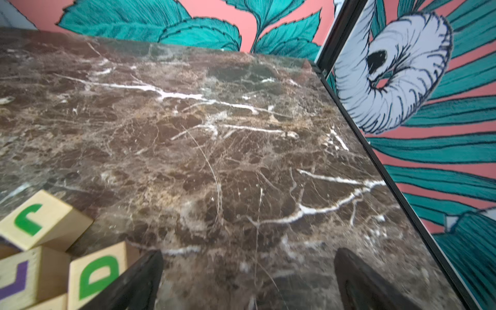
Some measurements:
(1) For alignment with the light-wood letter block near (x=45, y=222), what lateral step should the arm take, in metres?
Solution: 0.134 metres to the left, approximately.
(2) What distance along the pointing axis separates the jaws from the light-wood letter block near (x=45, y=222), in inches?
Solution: 0.9 inches in the pointing direction.
